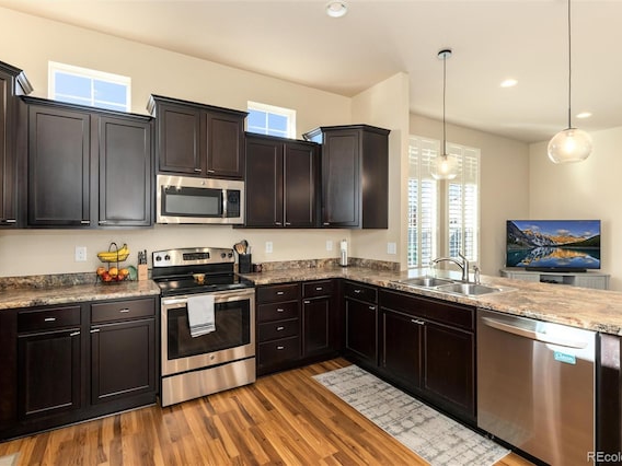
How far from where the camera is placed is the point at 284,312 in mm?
3232

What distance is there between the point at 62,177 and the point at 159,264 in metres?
1.05

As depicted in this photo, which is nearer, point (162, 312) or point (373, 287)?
point (162, 312)

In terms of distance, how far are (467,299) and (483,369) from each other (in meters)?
0.47

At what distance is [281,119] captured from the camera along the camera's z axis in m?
4.04

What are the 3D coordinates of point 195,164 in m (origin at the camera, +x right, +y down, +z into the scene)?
(-1.07, -0.63, 3.02)

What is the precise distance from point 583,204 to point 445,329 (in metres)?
5.54

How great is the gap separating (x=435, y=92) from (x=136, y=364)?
443 cm

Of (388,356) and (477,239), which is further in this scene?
(477,239)

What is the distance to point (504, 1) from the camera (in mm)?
2518

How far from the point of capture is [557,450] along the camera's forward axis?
1887 mm

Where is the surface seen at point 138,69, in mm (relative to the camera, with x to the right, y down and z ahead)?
(-1652, -1566, 3133)

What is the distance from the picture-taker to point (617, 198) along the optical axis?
5704 millimetres

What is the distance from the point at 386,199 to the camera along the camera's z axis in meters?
3.82

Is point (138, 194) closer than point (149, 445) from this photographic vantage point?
No

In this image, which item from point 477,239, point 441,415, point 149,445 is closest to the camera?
point 149,445

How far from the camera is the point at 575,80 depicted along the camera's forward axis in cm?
391

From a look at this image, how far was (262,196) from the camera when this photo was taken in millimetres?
3493

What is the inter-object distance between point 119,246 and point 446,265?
437 cm

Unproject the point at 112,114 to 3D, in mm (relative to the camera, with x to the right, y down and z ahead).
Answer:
(-1649, -985, 2712)

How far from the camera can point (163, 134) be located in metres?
2.89

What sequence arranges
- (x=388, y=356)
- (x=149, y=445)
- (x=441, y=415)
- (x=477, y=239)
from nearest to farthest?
(x=149, y=445), (x=441, y=415), (x=388, y=356), (x=477, y=239)

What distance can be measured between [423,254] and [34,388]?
4.56m
